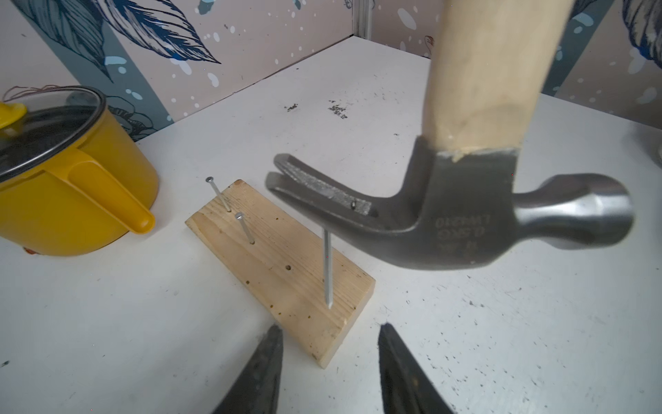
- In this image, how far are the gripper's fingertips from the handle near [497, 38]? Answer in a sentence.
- I estimate 105 mm.
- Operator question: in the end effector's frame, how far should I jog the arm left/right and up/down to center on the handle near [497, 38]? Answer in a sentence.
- You'd move 42 mm to the right and 96 mm up.
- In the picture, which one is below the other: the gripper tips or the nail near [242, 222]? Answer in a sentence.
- In the picture, the gripper tips are below the nail near [242, 222].
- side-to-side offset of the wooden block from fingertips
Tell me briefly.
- Probably 50 mm to the left.
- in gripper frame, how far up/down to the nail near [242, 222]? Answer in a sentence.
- The up/down move of the end effector in its own frame that lines it up with the nail near [242, 222] is 34 mm down.
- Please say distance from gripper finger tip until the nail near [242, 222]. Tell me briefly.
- Around 168 mm to the nail near [242, 222].
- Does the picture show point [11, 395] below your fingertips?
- Yes.
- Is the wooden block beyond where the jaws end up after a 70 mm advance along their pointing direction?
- Yes.
